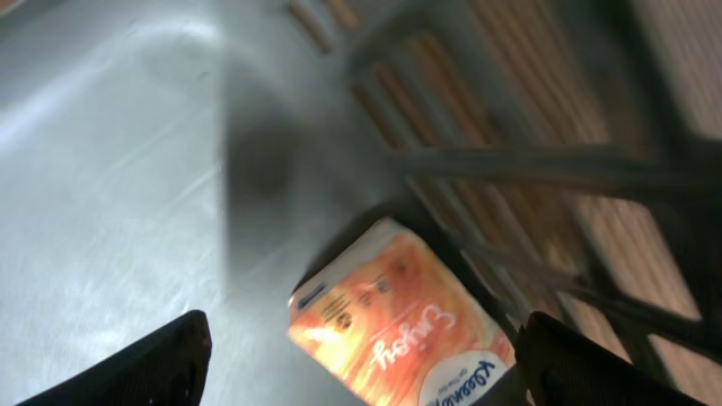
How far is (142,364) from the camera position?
67 millimetres

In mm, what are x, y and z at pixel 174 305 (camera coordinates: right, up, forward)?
(-82, -44, 159)

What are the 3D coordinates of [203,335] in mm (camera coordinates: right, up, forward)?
(-41, -33, 93)

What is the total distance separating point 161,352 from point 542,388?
8.5 cm

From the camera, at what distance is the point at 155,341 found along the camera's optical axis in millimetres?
74

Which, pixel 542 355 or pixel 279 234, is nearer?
pixel 542 355

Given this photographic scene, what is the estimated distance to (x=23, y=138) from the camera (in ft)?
0.446

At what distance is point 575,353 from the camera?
73mm

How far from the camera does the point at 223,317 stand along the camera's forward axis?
16.5 cm

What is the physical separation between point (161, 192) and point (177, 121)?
0.098 feet

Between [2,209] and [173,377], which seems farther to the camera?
[2,209]

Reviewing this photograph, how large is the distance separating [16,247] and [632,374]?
0.651ft

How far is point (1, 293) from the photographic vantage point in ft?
0.469

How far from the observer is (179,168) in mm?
150

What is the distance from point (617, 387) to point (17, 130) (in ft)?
0.641

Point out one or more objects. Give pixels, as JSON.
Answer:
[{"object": "orange tissue pack", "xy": [394, 327]}]

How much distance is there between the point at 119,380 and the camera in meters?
0.061
